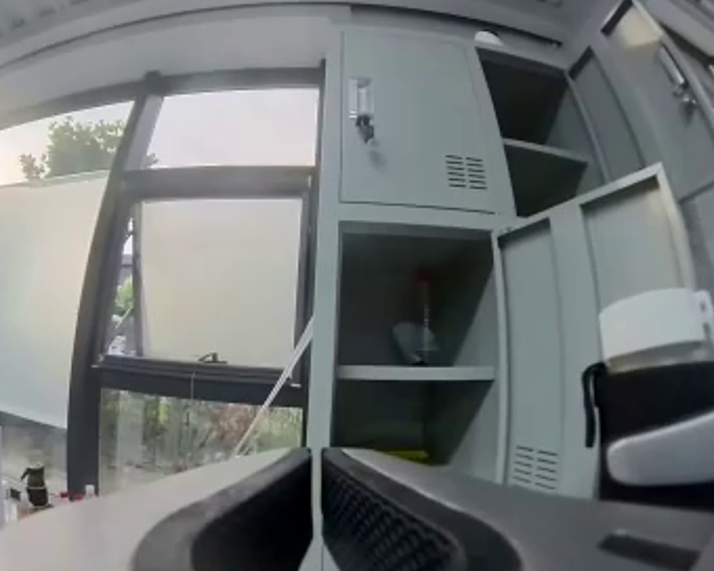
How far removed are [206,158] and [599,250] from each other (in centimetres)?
148.0

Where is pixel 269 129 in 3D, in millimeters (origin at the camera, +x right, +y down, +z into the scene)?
(-395, -746, 1370)

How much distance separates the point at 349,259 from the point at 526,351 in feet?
1.251

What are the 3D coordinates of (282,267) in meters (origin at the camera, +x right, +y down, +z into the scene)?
(-0.298, -0.073, 1.246)

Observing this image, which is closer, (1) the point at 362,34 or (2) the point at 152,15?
(1) the point at 362,34

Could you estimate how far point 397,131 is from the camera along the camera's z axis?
1.682ft

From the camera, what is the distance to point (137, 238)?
1.221 meters

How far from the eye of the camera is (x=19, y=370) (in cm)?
95.4

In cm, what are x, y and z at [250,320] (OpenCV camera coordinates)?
(-41.5, 13.7, 119.2)

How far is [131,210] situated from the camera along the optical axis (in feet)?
3.964

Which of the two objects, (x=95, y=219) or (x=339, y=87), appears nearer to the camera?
(x=339, y=87)

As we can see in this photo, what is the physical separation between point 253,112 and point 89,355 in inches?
52.64

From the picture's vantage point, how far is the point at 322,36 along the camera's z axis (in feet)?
4.137

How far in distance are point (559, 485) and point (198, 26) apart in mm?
1902

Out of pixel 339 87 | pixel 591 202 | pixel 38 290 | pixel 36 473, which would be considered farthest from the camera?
pixel 38 290

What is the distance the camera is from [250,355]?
3.820 feet

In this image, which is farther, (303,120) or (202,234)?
(303,120)

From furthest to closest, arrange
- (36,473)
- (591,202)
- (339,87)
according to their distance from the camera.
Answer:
1. (36,473)
2. (339,87)
3. (591,202)

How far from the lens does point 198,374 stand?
102.0 cm

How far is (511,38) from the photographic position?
128.7 centimetres

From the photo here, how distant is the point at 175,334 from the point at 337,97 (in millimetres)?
1107

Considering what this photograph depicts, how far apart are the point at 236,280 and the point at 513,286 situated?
1.051 metres

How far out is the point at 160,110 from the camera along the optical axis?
1.359 meters
